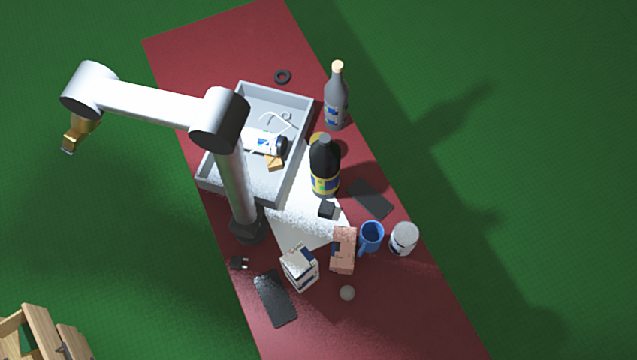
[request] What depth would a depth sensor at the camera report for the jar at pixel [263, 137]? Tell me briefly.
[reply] I'd say 1.36 m.
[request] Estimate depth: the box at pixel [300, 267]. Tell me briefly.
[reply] 1.10 m, roughly.
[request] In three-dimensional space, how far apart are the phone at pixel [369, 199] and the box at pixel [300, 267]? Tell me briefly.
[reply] approx 0.38 m
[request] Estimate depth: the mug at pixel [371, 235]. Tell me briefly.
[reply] 1.34 m.
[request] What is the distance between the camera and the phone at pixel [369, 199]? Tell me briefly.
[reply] Approximately 1.38 m.
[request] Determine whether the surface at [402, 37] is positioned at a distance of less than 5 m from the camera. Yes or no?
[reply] Yes.
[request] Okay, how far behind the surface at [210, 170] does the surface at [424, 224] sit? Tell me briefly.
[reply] Close to 0.75 m.
